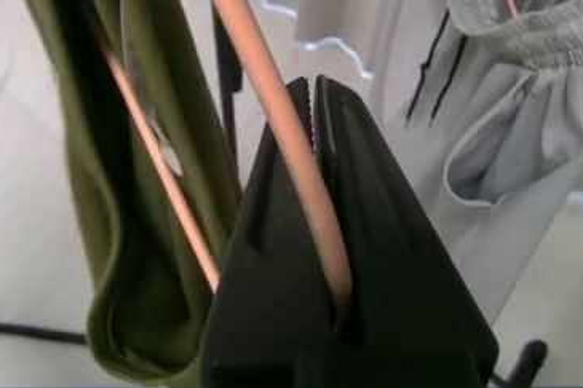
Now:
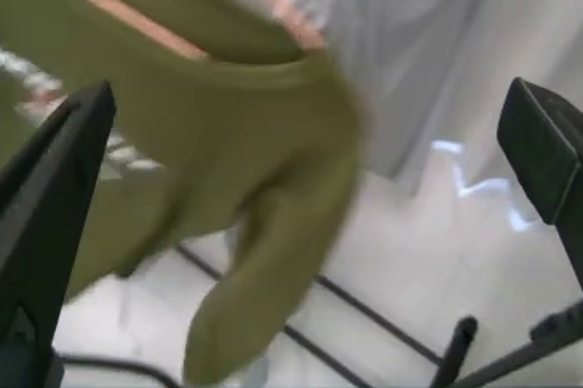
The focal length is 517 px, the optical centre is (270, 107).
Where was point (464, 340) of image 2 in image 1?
[532, 363]
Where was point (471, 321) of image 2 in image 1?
[540, 345]
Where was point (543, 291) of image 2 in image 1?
out of view
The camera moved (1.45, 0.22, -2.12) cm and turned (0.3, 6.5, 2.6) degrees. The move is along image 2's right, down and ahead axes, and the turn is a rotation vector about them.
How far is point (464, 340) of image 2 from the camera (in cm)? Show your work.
Same point in image 1: (532, 363)
Lens distortion: small
Corrected for the turn = (532, 363) rotated by (-0.3, -6.5, -2.6) degrees = (473, 343)
Parallax in x = 473 - 464 = 9 px, too small to triangulate
Depth ≈ 113.2 cm
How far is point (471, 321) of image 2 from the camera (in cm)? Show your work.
Same point in image 1: (540, 345)
Lens distortion: small
Corrected for the turn = (540, 345) rotated by (-0.3, -6.5, -2.6) degrees = (480, 325)
Parallax in x = 480 - 471 = 9 px, too small to triangulate
Depth ≈ 116.9 cm
